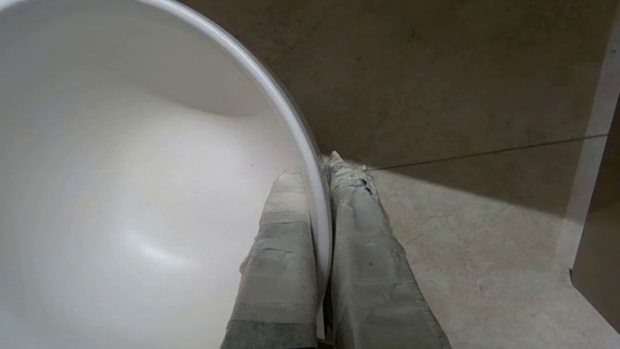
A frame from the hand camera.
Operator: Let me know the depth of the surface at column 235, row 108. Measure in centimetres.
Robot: About 12.3 cm.
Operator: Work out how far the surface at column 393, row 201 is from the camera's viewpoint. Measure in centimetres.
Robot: About 67.1 cm.
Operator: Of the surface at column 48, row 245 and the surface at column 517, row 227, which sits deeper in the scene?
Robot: The surface at column 517, row 227.
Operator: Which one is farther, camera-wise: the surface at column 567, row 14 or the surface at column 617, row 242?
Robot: The surface at column 567, row 14.
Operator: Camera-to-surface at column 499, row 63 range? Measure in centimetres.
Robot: About 62.4 cm.
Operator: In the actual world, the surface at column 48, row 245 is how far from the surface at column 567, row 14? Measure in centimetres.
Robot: About 66.9 cm.
